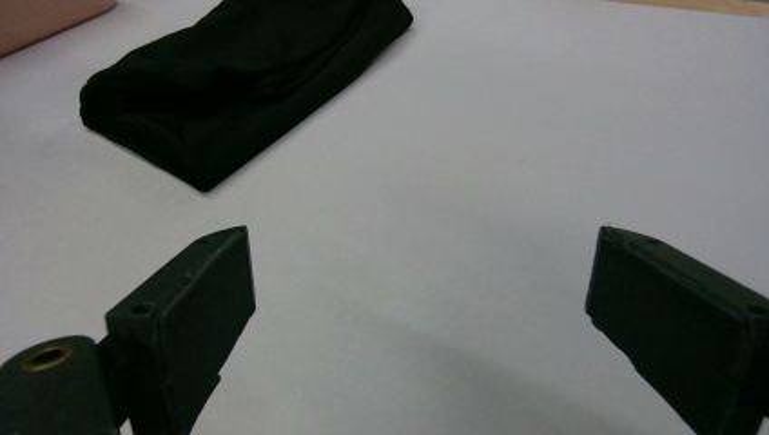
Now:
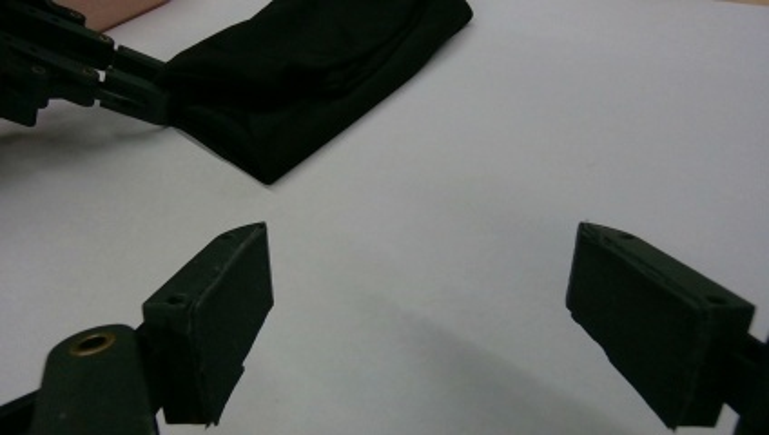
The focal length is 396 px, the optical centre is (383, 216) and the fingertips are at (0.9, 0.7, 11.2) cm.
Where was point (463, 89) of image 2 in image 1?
[403, 91]
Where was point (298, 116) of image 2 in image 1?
[234, 123]
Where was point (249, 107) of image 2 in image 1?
[184, 115]
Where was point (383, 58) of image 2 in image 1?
[322, 63]
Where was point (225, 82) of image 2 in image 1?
[157, 90]
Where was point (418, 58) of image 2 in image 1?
[358, 63]
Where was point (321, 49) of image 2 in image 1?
[258, 55]
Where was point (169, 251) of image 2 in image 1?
[99, 263]
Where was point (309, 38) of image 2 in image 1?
[246, 45]
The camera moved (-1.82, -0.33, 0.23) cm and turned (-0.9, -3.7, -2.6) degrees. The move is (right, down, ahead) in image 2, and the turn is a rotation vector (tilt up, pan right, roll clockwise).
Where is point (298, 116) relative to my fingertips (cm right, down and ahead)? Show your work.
In image 1: (234, 123)
Lens distortion: small
Corrected for the turn = (234, 123) rotated by (0.9, 3.7, 2.6) degrees = (266, 112)
Shift in x = 266 - 298 = -32 px
Pixels from centre = 266 - 383 = -117 px
Depth = (focal length × move right - pixels from centre × move ahead) / shift = (396 × (-1.82) - (-117) × 0.23) / (-32) = (-720.72 - (-26.91)) / (-32) = -693.81 / (-32) = 21.7 cm
Right of the camera = (x - centre x) × depth / focal length = (298 - 383) × 21.7 / 396 = -4.7 cm
Down from the camera = (y - centre y) × depth / focal length = (116 - 216) × 21.7 / 396 = -5.5 cm
Offset = (right, down, depth) - fingertips = (-4.7, -5.5, 21.7) - (0.9, 0.7, 11.2) = (-5.6, -6.2, 10.5) cm
Would closing now pinch that exact spot? no
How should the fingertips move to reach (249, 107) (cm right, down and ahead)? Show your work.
In image 1: (184, 115)
Lens distortion: small
Corrected for the turn = (184, 115) rotated by (0.9, 3.7, 2.6) degrees = (219, 103)
Shift in x = 219 - 249 = -30 px
Pixels from centre = 219 - 383 = -164 px
Depth = (focal length × move right - pixels from centre × move ahead) / shift = (396 × (-1.82) - (-164) × 0.23) / (-30) = (-720.72 - (-37.72)) / (-30) = -683 / (-30) = 22.8 cm
Right of the camera = (x - centre x) × depth / focal length = (249 - 383) × 22.8 / 396 = -7.7 cm
Down from the camera = (y - centre y) × depth / focal length = (107 - 216) × 22.8 / 396 = -6.3 cm
Offset = (right, down, depth) - fingertips = (-7.7, -6.3, 22.8) - (0.9, 0.7, 11.2) = (-8.6, -7.0, 11.6) cm
Would closing now pinch that exact spot? no
